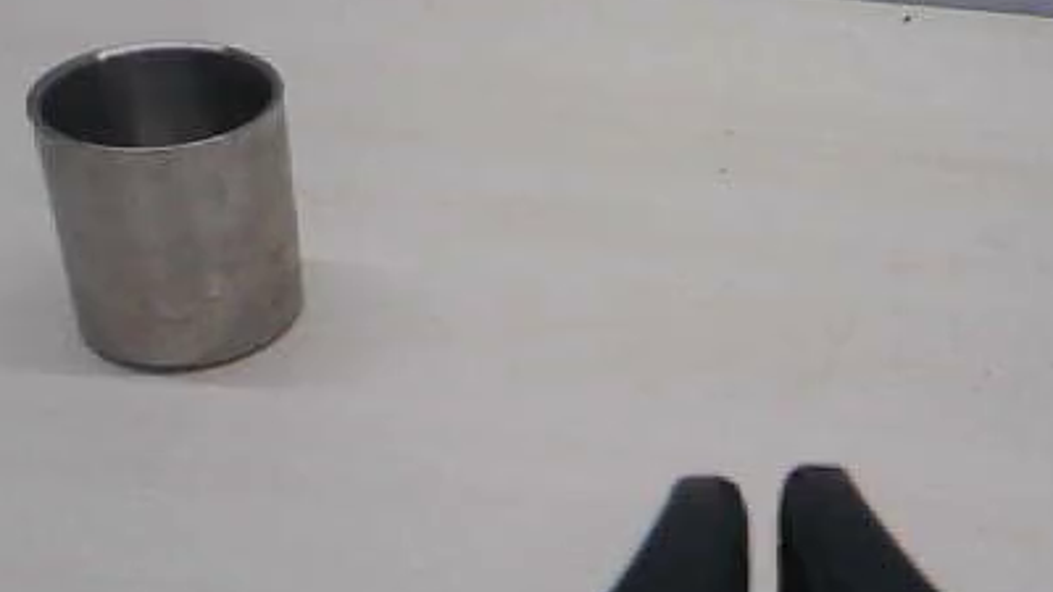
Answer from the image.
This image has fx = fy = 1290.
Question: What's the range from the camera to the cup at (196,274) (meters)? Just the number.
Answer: 0.397

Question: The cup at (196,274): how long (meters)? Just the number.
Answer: 0.103

